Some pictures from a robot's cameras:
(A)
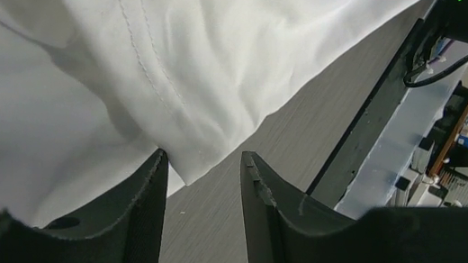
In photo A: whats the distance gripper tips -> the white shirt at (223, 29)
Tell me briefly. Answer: roughly 5.2 centimetres
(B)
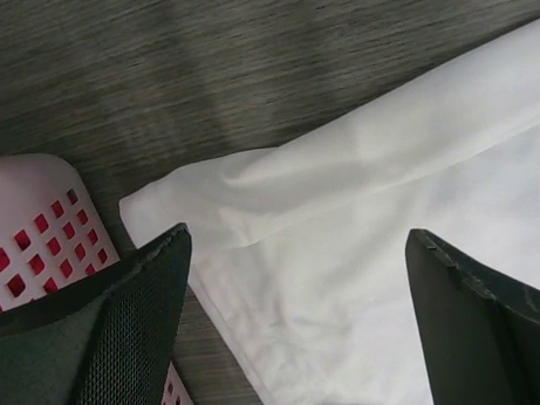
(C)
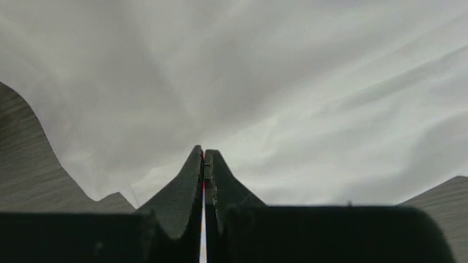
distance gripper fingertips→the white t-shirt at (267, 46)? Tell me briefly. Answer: Estimated at 6.0 centimetres.
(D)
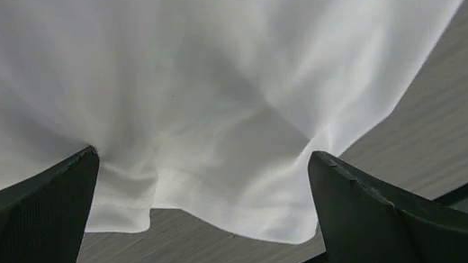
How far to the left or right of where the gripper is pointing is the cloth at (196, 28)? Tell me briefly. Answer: 0.3 centimetres left to line up with the cloth at (196, 28).
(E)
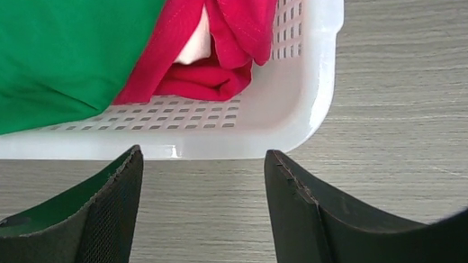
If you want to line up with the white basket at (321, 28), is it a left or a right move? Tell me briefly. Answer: The white basket at (321, 28)? right.
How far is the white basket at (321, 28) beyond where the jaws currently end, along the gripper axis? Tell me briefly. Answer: 5.4 centimetres in the pointing direction.
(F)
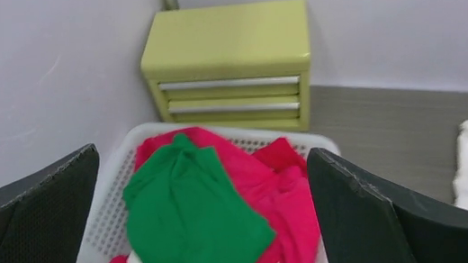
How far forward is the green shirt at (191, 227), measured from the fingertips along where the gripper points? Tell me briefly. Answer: That'd be 9.9 centimetres.
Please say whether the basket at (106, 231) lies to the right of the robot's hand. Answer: No.
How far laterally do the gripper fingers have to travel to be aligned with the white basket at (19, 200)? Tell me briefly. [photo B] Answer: It comes to 10.4 centimetres left.
